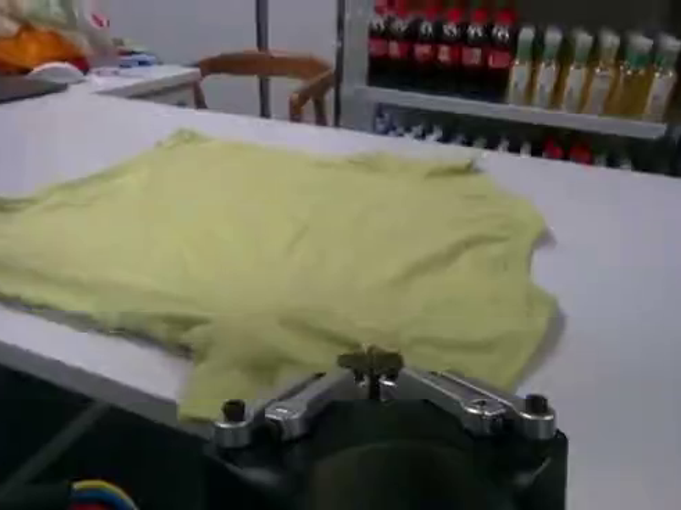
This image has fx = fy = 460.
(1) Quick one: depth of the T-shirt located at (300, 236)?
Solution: Roughly 0.443 m from the viewpoint.
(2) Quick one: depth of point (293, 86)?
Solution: Roughly 2.175 m from the viewpoint.
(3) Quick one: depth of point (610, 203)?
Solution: Roughly 0.540 m from the viewpoint.
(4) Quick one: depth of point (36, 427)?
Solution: Roughly 1.033 m from the viewpoint.
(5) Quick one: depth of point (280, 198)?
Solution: Roughly 0.520 m from the viewpoint.
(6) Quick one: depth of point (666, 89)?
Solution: Roughly 1.175 m from the viewpoint.
